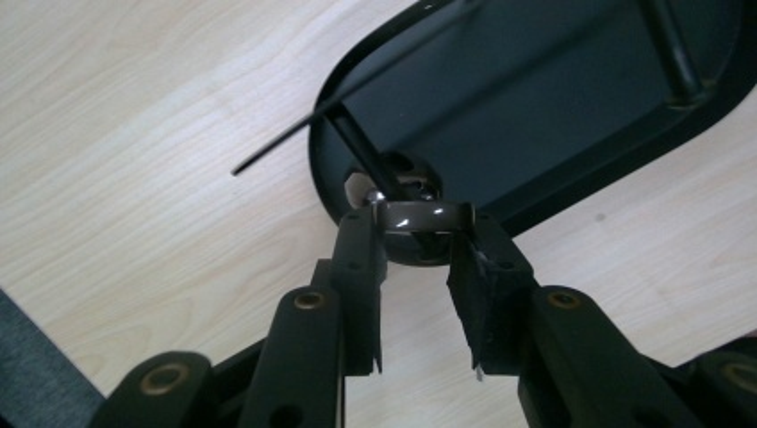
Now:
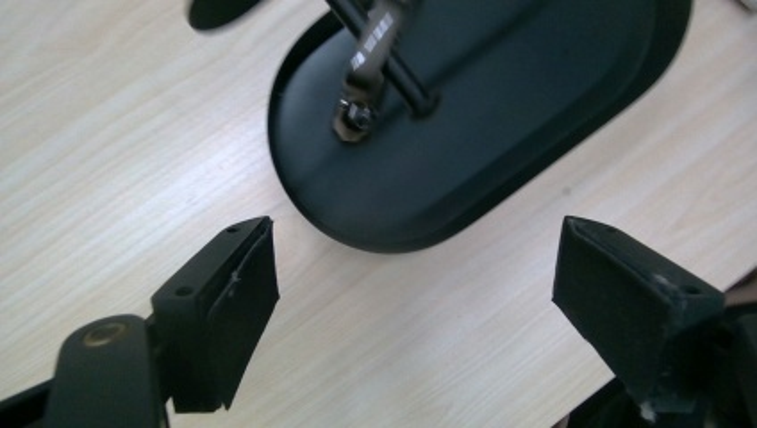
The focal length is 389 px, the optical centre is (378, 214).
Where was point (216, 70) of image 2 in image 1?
[266, 73]
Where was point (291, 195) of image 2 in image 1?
[324, 198]
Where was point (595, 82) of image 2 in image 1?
[652, 109]
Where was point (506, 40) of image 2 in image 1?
[561, 59]
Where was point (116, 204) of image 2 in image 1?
[172, 190]
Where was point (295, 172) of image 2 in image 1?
[333, 176]
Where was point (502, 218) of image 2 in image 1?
[529, 237]
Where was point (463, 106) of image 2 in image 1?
[505, 124]
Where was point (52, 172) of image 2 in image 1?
[119, 157]
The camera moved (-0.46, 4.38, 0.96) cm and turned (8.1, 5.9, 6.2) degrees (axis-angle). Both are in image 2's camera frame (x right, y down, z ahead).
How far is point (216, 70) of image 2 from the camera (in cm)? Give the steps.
In image 1: (266, 73)
Lens distortion: small
Without the rotation = (266, 73) rotated by (-8.1, -5.9, -6.2) degrees = (215, 143)
Parallax in y = 143 - 70 = 73 px
Pixels from centre = 143 - 214 = -71 px
Depth = (focal length * move down - pixels from centre * move ahead) / parallax = (389 * 4.38 - (-71) * 0.96) / 73 = (1703.82 - (-68.16)) / 73 = 1771.98 / 73 = 24.3 cm
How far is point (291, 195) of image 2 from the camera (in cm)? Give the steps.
In image 1: (324, 198)
Lens distortion: small
Without the rotation = (324, 198) rotated by (-8.1, -5.9, -6.2) degrees = (284, 262)
Parallax in y = 262 - 195 = 67 px
Pixels from centre = 262 - 214 = 48 px
Depth = (focal length * move down - pixels from centre * move ahead) / parallax = (389 * 4.38 - 48 * 0.96) / 67 = (1703.82 - 46.08) / 67 = 1657.74 / 67 = 24.7 cm
